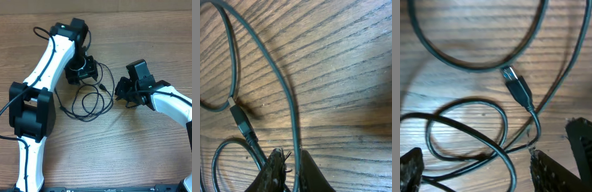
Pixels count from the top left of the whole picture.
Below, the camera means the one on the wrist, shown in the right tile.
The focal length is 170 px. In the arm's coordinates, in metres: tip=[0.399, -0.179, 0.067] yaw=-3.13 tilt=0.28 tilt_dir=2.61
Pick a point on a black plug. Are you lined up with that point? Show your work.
Black plug: pixel (520, 89)
Going straight down, the gripper lands at: (458, 88)
Offset right in the image ≈ 0.058 m
Offset up in the image ≈ -0.005 m
Image right, in the arm's axes = (cos(yaw), sin(yaw)) = (cos(-3.13), sin(-3.13)) = (-1.000, -0.012)
Image up, in the arm's axes = (-sin(yaw), cos(yaw)) = (0.012, -1.000)
Move = offset right × image right + offset up × image up = 0.058 × (-1.000, -0.012) + (-0.005) × (0.012, -1.000) = (-0.058, 0.004) m
Goal = tip + move = (0.399, -0.179) + (-0.058, 0.004) = (0.341, -0.175) m
Distance to move = √((-0.058)² + 0.004²) = 0.058 m
Lined up (within 0.02 m)? 0.058 ≥ 0.02, so no
